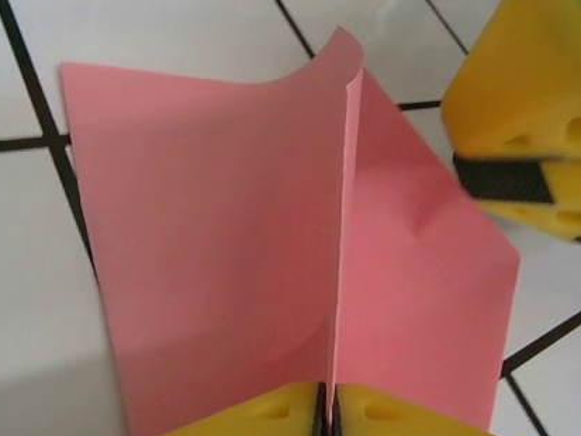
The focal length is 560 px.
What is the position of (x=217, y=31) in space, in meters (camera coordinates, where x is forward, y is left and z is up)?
(0.191, 0.025, 0.064)

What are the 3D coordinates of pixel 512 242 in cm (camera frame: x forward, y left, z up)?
(20.0, -8.2, -0.9)

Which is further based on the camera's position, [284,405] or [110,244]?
[110,244]

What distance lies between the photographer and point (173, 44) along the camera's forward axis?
0.178 metres

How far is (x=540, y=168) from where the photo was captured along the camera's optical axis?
0.133 m

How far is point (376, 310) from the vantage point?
6.34 inches

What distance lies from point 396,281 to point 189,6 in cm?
11.6

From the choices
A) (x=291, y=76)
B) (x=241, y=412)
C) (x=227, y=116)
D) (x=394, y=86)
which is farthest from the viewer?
(x=394, y=86)

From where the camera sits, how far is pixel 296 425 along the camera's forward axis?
0.075 meters

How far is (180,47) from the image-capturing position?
7.03 inches

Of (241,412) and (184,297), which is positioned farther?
(184,297)

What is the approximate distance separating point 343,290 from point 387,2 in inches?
6.20

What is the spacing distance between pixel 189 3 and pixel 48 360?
130 mm

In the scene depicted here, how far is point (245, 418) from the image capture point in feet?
0.254

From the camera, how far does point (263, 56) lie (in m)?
0.194

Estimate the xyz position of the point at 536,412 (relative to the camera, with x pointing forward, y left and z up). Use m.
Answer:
(0.162, -0.073, -0.058)

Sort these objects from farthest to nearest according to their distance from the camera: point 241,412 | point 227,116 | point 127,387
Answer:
point 227,116 → point 127,387 → point 241,412

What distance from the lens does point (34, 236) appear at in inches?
4.94

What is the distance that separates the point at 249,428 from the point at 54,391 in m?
0.055

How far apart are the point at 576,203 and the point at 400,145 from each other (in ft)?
0.292

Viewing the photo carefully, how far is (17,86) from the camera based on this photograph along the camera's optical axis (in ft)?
0.473

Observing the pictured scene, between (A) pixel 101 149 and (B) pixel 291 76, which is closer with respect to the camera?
(A) pixel 101 149
